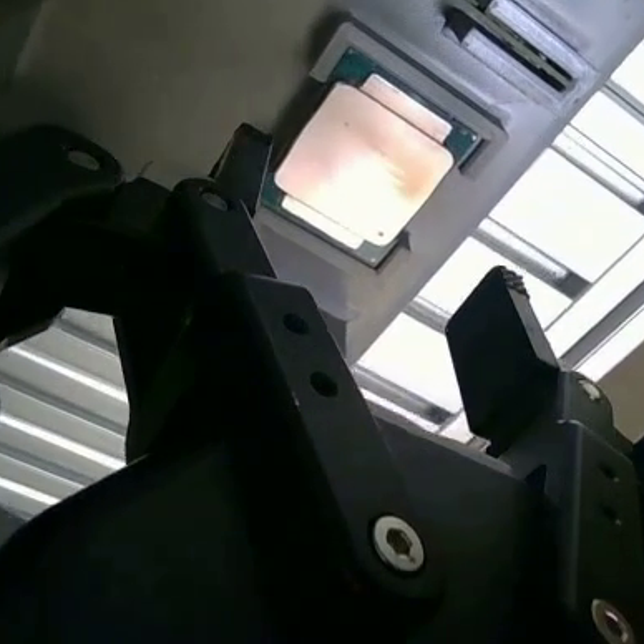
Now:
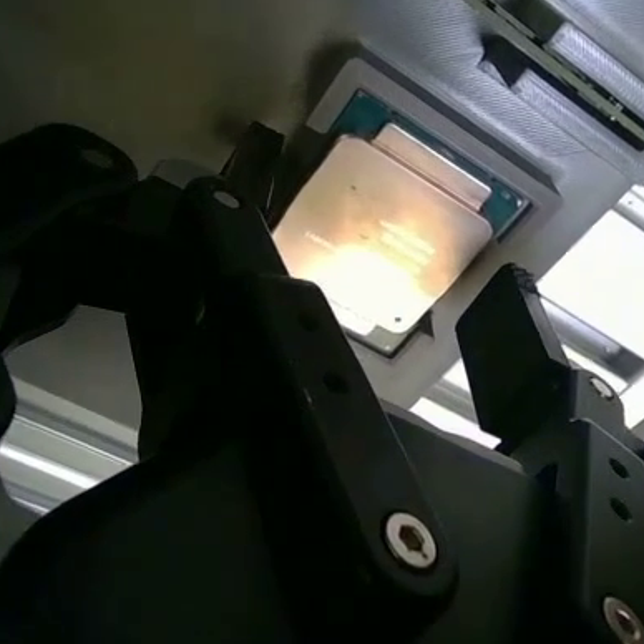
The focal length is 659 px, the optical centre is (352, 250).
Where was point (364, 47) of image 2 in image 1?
[353, 15]
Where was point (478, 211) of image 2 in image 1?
[442, 144]
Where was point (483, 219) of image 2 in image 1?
[446, 151]
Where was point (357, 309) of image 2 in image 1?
[348, 224]
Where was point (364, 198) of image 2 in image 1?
[354, 132]
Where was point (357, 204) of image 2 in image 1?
[349, 138]
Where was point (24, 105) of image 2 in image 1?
[90, 63]
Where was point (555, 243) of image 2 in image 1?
[505, 174]
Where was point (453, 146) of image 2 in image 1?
[423, 93]
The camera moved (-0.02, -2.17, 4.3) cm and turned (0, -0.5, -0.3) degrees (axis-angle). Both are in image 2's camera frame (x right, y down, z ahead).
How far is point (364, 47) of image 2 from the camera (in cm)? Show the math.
Same point in image 1: (353, 15)
Lens distortion: small
Without the rotation = (353, 15) rotated by (0, 0.5, 0.3) degrees = (360, 15)
Shift in y = 15 − 47 = -32 px
Pixels from centre = 15 − 250 = -235 px
Depth = (focal length × move down − pixels from centre × move ahead) ÷ shift = (659 × (-2.17) − (-235) × 4.3) ÷ (-32) = (-1430.03 − (-1010.5)) ÷ (-32) = -419.53 ÷ (-32) = 13.1 cm
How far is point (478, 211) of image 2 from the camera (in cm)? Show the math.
Same point in image 1: (442, 144)
Lens distortion: small
Without the rotation = (442, 144) rotated by (0, 0.5, 0.3) degrees = (448, 144)
Shift in y = 144 − 211 = -67 px
Pixels from centre = 144 − 250 = -106 px
Depth = (focal length × move down − pixels from centre × move ahead) ÷ shift = (659 × (-2.17) − (-106) × 4.3) ÷ (-67) = (-1430.03 − (-455.8)) ÷ (-67) = -974.23 ÷ (-67) = 14.5 cm
